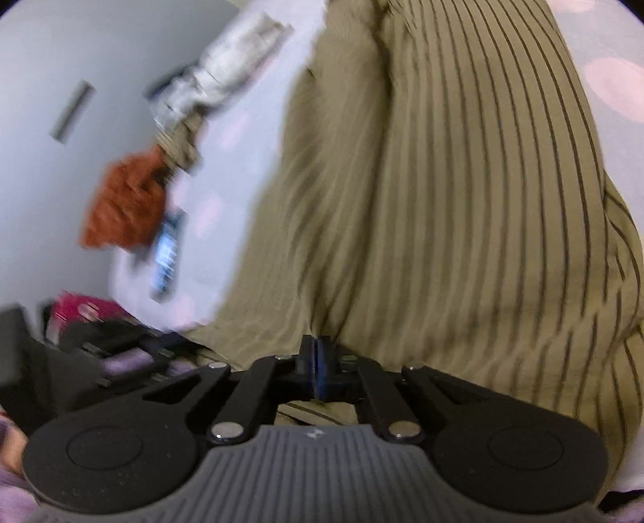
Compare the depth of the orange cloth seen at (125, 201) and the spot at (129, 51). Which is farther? the spot at (129, 51)
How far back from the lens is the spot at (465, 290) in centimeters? 13.9 cm
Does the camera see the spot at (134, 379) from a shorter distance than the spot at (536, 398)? no
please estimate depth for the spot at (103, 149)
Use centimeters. 137.1 cm
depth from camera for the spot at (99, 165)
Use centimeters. 137.2 cm
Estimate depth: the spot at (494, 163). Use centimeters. 13.8 cm
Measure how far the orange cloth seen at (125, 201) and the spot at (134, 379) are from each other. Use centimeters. 52.4 cm
